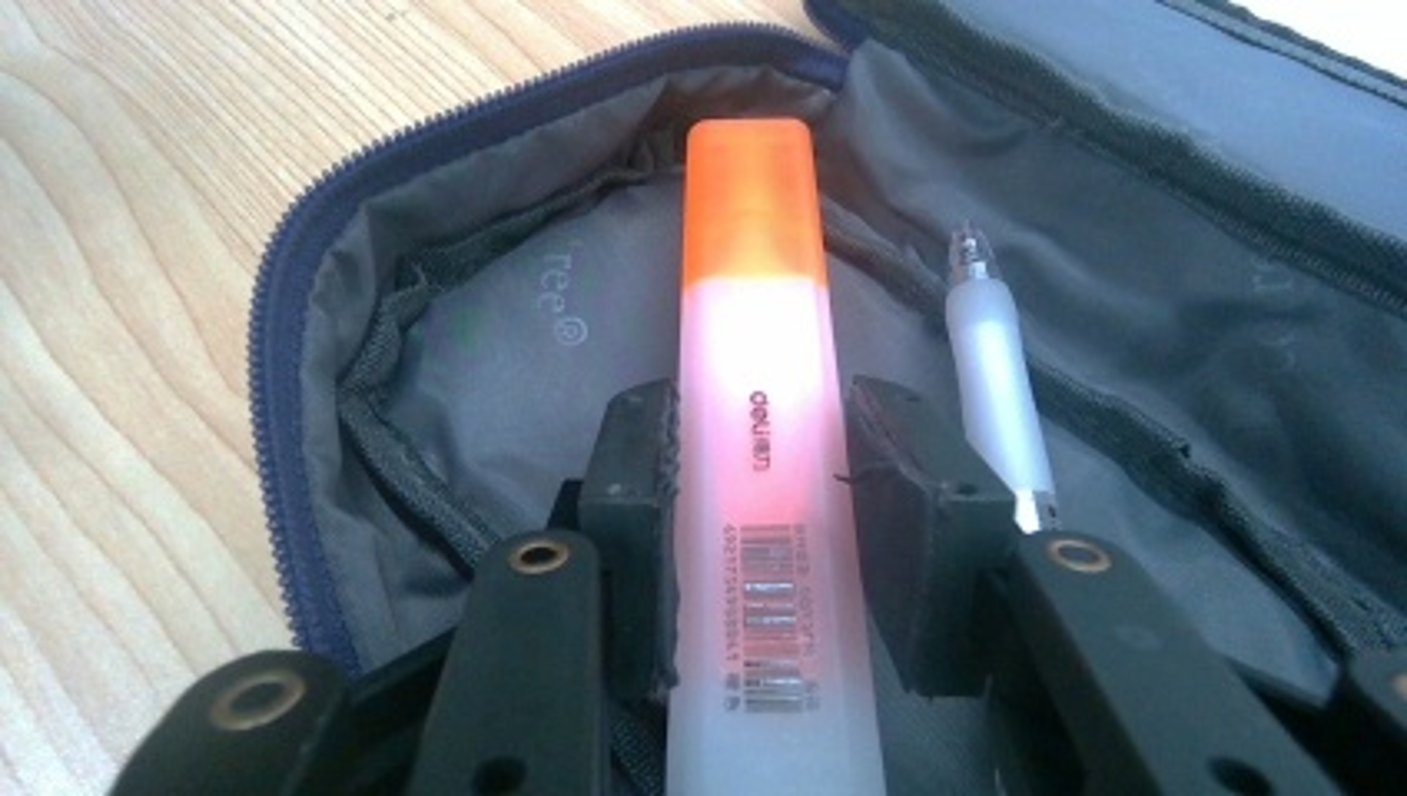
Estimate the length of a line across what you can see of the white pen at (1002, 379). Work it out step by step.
Physical size ≈ 1.0 cm
Edge pixels: (961, 388), (1026, 374)
Size in the image = sqrt((1026 - 961)^2 + (388 - 374)^2) = 66 px
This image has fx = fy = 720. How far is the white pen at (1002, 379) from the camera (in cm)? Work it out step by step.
Distance from the camera = focal length * physical size / size in the image = 720 * 1.0 / 66 = 10.9 cm
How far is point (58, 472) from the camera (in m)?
0.13
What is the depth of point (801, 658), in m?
0.08
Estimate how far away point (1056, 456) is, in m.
0.13
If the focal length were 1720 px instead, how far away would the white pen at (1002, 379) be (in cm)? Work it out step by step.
Distance from the camera = focal length * physical size / size in the image = 1720 * 1.0 / 66 = 26.1 cm
